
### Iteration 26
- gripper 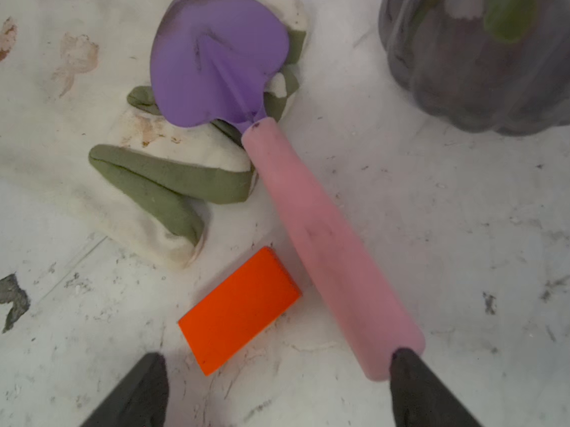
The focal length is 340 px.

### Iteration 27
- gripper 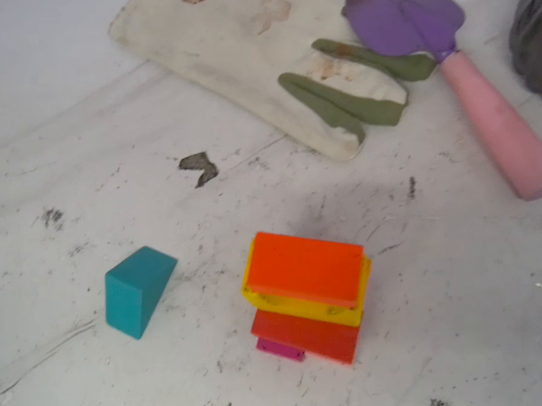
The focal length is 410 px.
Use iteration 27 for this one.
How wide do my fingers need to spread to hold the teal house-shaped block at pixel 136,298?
about 0.037m
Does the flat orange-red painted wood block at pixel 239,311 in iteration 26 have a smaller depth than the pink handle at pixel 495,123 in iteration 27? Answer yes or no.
yes
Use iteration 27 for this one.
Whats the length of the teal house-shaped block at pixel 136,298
about 0.057m
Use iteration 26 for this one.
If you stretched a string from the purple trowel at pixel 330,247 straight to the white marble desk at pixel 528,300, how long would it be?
about 0.080m
